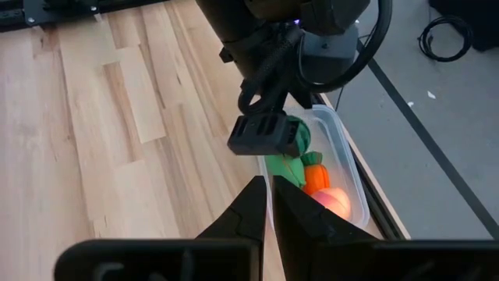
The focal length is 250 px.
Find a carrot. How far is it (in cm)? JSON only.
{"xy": [316, 172], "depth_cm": 37.2}
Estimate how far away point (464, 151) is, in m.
1.44
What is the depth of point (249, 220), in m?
0.07
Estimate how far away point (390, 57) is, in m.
1.66
